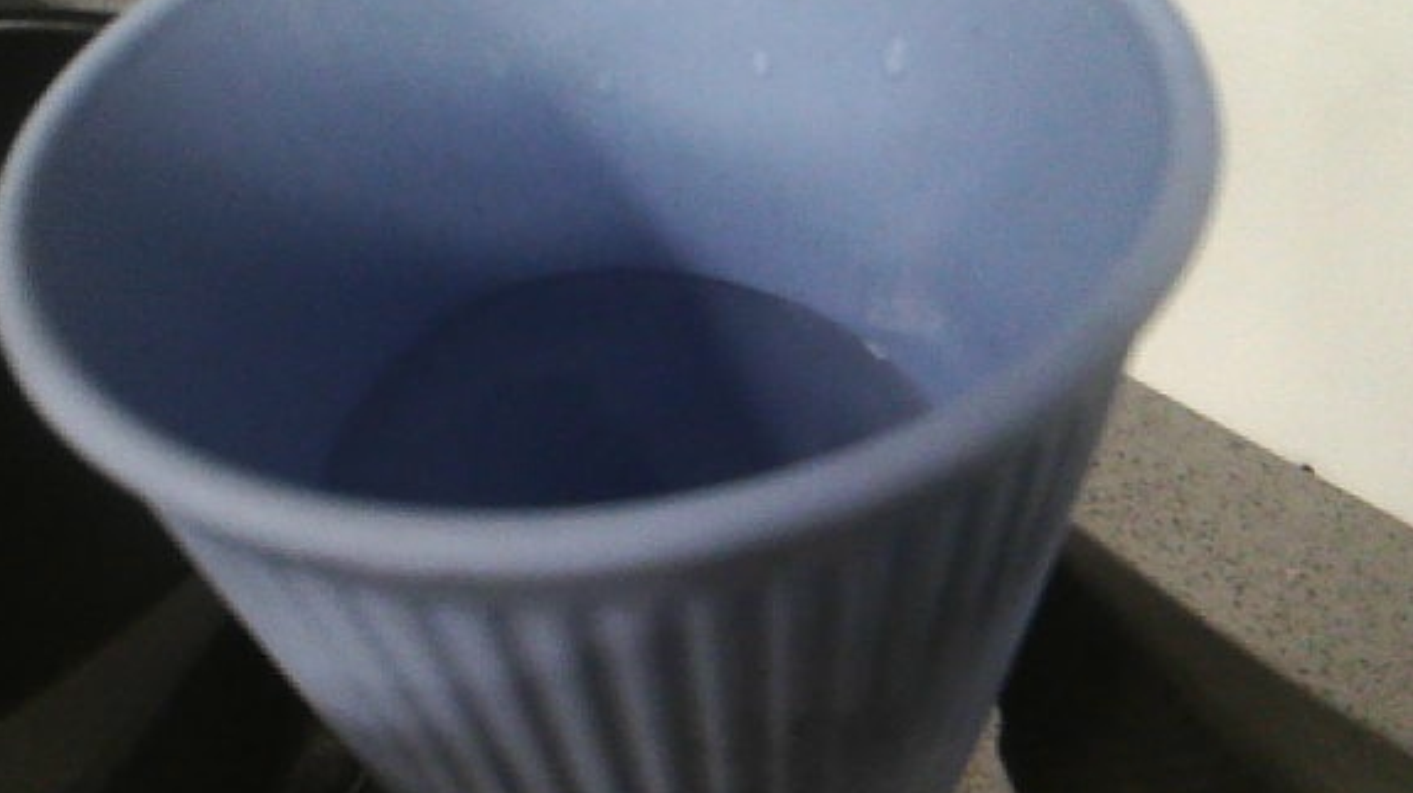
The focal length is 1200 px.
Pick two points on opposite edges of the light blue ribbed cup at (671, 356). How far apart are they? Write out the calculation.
Physical size ≈ 7.9 cm
Endpoints: (56, 85), (1063, 530)
Size in pixels = √((1063 − 56)² + (530 − 85)²) = 1101 px
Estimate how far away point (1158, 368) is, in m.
0.418
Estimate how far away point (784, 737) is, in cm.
7.5
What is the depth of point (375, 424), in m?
0.125
